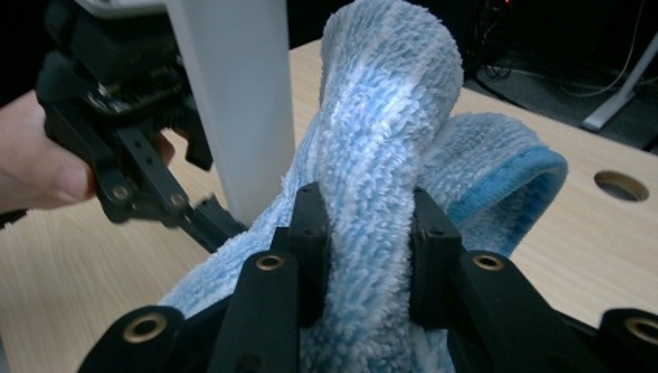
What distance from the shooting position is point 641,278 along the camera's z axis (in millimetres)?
282

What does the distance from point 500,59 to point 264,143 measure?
2.223m

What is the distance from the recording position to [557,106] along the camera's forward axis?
5.296 feet

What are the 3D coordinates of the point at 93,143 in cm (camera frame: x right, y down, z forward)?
(-10.2, -1.8, 14.5)

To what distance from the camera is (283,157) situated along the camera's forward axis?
15.9 cm

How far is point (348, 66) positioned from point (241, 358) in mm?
81

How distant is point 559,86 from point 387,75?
2112mm

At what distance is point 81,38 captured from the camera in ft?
0.446

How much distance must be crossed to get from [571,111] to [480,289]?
1933 millimetres

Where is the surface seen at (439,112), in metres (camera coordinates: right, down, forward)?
(0.032, -0.021, 0.097)

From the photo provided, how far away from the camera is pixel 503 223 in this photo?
14.1 centimetres

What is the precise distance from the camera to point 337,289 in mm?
77

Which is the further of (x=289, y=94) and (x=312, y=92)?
(x=312, y=92)

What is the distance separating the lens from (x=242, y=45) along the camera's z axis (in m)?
0.123

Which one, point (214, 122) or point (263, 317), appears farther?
point (214, 122)

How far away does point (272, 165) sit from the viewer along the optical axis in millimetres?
157

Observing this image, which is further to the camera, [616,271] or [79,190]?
[616,271]
